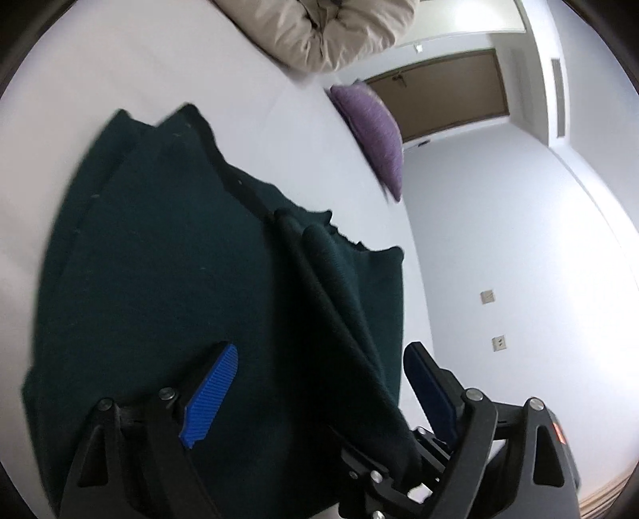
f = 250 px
Does the purple cushion near (375, 127) fall at a range of less than 100 cm from the camera? Return JSON. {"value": true}
If I'm looking through this camera, how far away is the brown door near (439, 95), in cm? Return JSON. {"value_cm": 186.1}
Between the surface at (415, 140) and the sweater near (159, 260), what's closest to the camera? Return JSON. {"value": "sweater near (159, 260)"}
